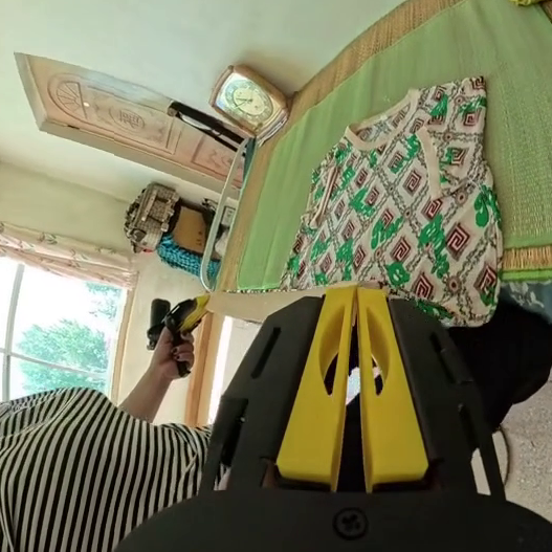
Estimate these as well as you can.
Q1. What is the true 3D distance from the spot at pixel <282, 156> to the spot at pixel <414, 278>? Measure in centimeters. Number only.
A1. 92.0

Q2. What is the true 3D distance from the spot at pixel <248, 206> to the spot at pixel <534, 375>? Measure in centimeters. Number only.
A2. 123.8

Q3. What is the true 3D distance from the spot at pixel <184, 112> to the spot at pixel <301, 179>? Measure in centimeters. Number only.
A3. 106.4

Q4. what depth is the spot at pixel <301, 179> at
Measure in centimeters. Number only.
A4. 90.7

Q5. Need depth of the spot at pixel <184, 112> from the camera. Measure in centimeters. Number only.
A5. 152.7

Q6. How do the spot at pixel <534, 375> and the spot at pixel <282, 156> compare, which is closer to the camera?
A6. spot at pixel <534, 375>

